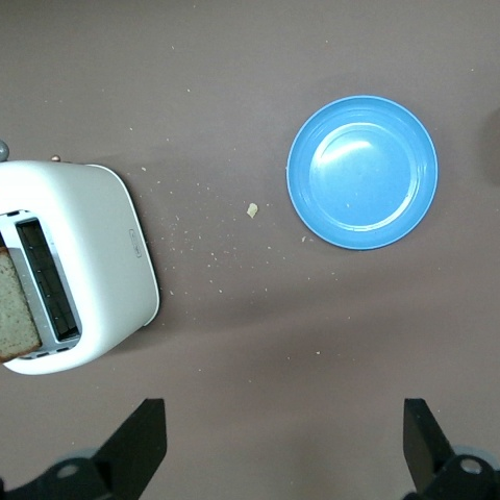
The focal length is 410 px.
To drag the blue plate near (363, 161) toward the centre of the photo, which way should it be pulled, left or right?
Left
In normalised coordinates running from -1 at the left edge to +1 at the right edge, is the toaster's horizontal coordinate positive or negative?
Negative
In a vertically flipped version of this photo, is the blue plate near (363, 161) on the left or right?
Right
